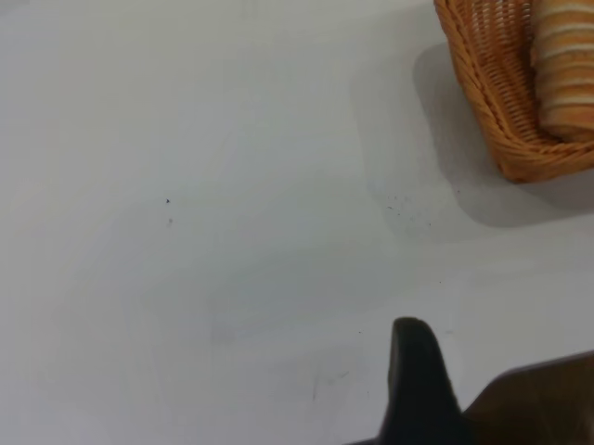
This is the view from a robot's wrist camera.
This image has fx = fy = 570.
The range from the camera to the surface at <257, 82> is 20.7in.
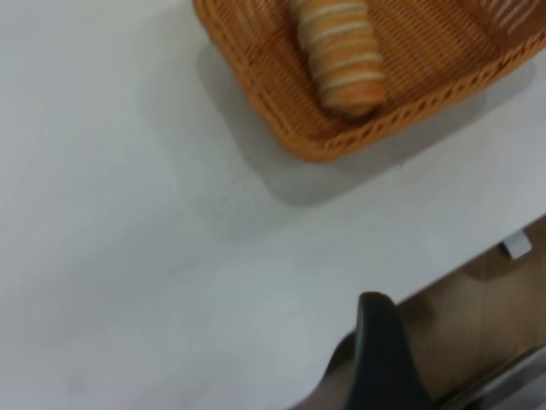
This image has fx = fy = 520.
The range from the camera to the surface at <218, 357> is 14.8in.
